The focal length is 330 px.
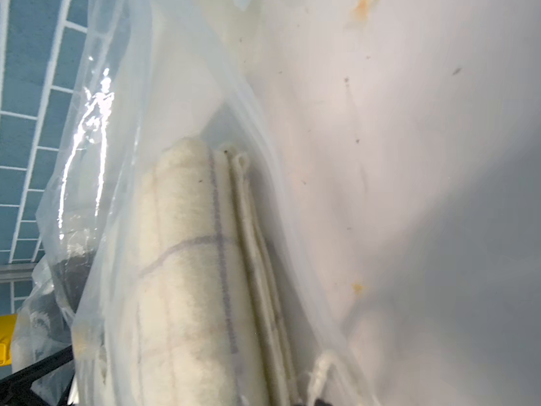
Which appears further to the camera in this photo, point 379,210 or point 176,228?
point 176,228

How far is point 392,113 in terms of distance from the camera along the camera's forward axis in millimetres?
118

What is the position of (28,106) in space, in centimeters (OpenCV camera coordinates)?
(-29.1, -10.7, 44.5)

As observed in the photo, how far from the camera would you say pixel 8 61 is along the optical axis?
0.391 meters

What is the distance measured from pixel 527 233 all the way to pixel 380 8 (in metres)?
0.092

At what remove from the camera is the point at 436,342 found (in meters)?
0.099

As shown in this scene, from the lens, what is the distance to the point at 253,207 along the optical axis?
161 mm

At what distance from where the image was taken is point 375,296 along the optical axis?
0.118 m

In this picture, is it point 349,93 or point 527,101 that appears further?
point 349,93

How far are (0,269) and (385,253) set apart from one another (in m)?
0.958

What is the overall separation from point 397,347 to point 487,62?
90 millimetres

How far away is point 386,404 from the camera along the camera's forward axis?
0.111 m

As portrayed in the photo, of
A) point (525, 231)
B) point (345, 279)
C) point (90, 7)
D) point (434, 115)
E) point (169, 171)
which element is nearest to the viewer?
point (525, 231)

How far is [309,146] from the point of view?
0.490ft

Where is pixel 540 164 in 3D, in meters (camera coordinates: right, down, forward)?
(0.073, -0.010, 0.082)

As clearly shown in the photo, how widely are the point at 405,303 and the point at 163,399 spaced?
0.103 meters

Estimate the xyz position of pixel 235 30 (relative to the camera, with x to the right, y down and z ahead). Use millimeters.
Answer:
(-19, -94, 204)

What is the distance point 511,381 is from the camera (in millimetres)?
82

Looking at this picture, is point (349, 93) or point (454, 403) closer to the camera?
point (454, 403)

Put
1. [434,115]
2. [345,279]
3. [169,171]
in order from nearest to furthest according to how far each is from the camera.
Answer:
[434,115], [345,279], [169,171]

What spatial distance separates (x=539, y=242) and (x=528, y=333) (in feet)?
0.077

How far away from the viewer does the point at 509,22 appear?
0.091m

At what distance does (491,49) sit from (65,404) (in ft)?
1.172
